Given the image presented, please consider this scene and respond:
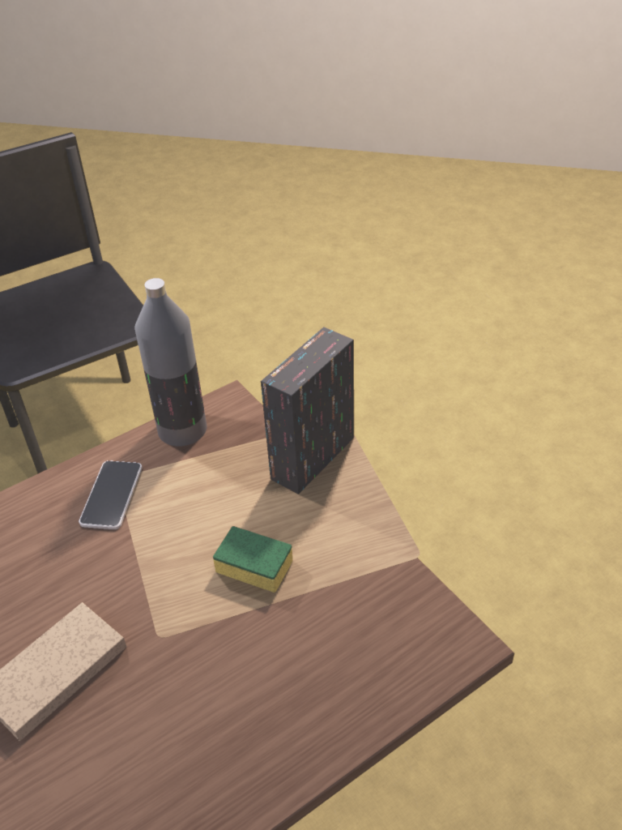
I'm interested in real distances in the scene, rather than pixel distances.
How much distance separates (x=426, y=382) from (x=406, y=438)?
0.271 metres

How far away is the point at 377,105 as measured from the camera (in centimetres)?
381.9

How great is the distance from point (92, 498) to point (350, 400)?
0.454 metres

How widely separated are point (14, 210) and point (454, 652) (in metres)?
1.728

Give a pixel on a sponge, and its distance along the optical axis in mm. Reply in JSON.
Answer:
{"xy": [253, 558], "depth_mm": 1282}

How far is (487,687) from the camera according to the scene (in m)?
2.004

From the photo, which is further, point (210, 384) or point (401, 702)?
point (210, 384)

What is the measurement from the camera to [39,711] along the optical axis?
113.1 cm

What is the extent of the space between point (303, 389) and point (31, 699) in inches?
22.34

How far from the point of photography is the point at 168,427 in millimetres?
1486

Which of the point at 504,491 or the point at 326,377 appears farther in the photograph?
the point at 504,491

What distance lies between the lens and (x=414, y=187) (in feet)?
12.194

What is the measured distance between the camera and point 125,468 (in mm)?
1468

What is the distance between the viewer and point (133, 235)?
3515mm

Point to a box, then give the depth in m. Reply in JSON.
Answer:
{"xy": [309, 408], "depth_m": 1.335}

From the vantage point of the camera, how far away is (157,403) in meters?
1.455

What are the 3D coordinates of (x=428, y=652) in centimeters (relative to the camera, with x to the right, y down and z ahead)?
(16.2, 33.0, 120.0)

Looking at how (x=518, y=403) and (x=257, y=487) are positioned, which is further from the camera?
(x=518, y=403)

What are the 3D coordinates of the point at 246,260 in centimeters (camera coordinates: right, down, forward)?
(-24.9, -59.8, 335.0)
